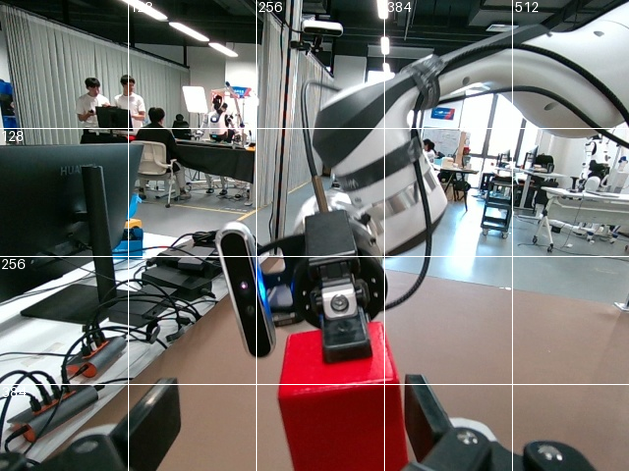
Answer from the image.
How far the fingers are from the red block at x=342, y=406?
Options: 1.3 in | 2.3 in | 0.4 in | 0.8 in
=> 1.3 in
